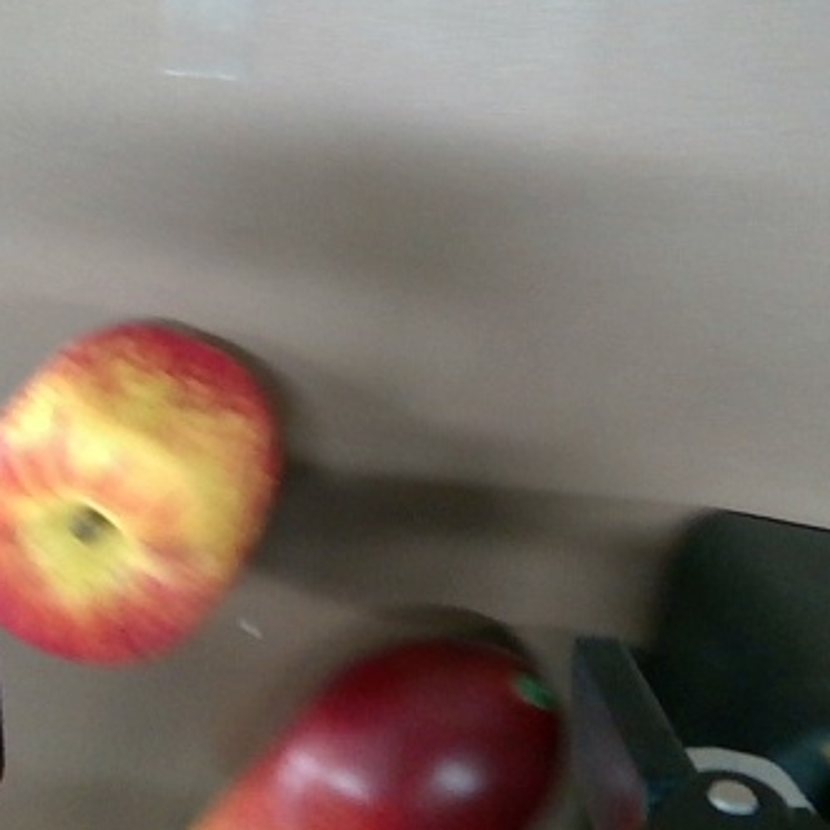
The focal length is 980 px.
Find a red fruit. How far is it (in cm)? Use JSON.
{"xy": [397, 776], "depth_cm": 22.7}
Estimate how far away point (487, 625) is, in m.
0.271
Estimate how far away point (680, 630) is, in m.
0.241
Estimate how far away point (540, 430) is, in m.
0.257
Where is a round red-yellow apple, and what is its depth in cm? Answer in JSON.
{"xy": [116, 487], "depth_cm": 19.9}
